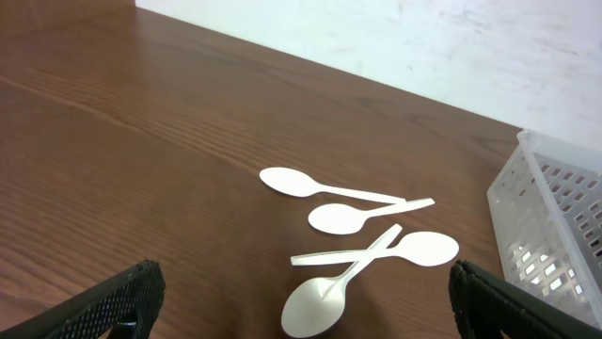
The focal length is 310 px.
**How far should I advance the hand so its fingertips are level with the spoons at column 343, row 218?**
Approx. 0.179 metres.

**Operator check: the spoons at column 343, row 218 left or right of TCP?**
Right, I think.

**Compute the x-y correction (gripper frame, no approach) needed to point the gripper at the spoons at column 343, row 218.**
It's 0.041 metres to the right and 0.104 metres down.

